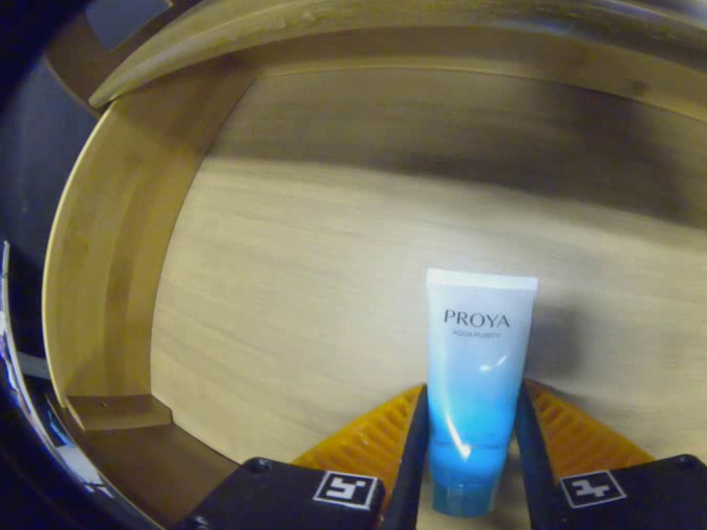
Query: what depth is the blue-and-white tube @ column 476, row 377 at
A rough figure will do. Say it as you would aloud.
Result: One hundred ten millimetres
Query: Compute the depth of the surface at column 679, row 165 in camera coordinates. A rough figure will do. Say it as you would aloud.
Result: One hundred thirteen millimetres
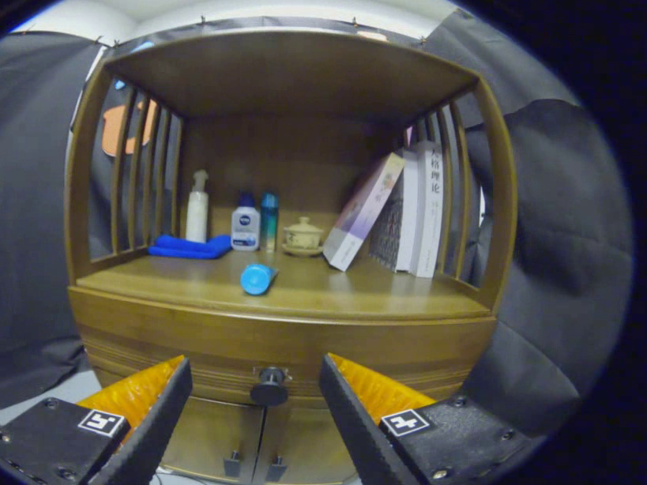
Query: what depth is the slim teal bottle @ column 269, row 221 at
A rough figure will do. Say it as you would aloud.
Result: Five hundred forty-two millimetres
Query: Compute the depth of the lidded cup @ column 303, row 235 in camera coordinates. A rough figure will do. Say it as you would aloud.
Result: Five hundred one millimetres
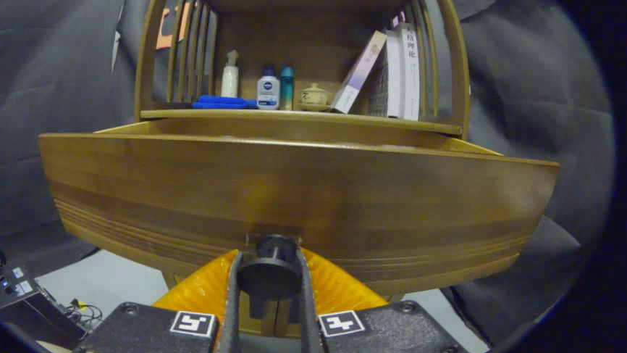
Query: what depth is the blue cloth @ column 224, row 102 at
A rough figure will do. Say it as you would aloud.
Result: Four hundred eighty-eight millimetres
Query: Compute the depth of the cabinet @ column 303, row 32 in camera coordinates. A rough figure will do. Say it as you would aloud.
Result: Five hundred sixty-seven millimetres
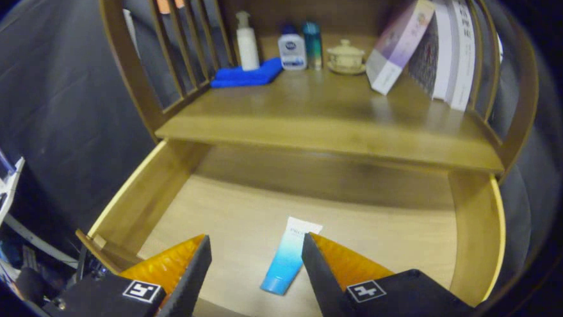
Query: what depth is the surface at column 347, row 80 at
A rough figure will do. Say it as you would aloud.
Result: Three hundred seventy-nine millimetres
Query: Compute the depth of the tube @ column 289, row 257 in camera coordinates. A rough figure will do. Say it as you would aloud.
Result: Two hundred twenty-five millimetres
